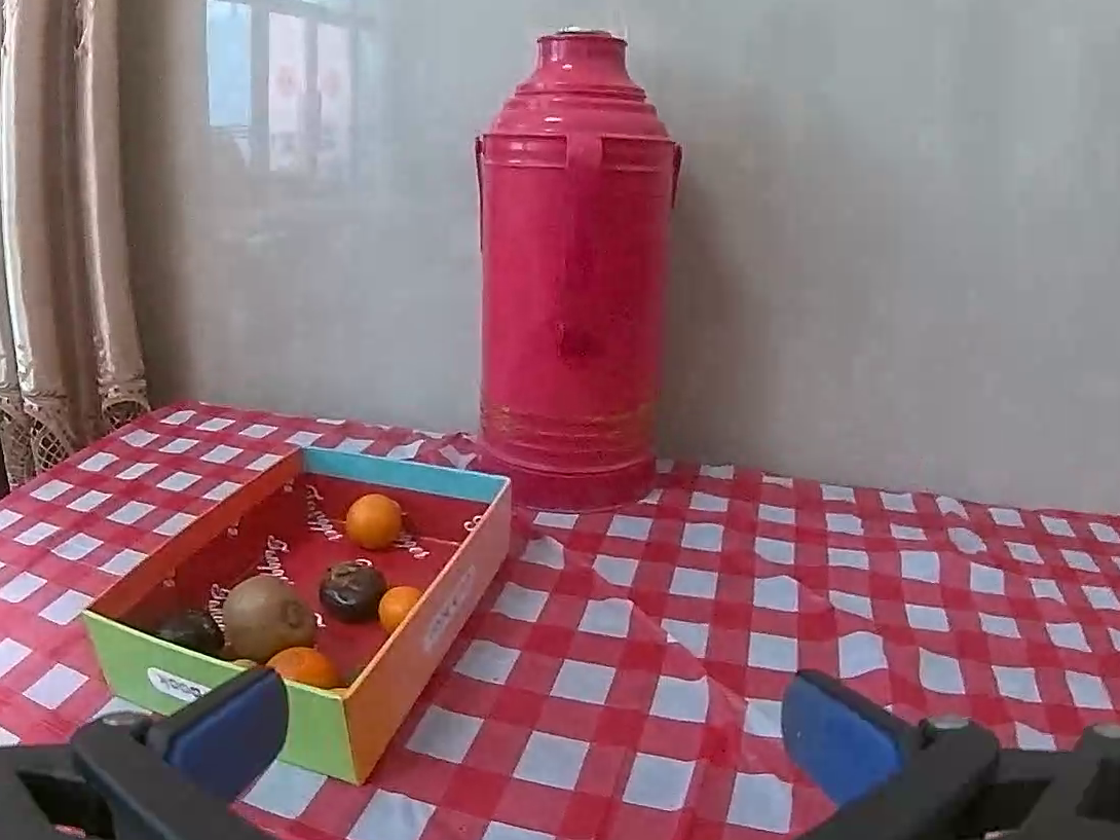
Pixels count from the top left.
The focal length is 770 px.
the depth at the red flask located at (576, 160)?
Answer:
18.3 inches
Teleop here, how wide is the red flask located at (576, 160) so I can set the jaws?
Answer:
5.5 inches
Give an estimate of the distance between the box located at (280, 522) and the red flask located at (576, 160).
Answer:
13.1 inches
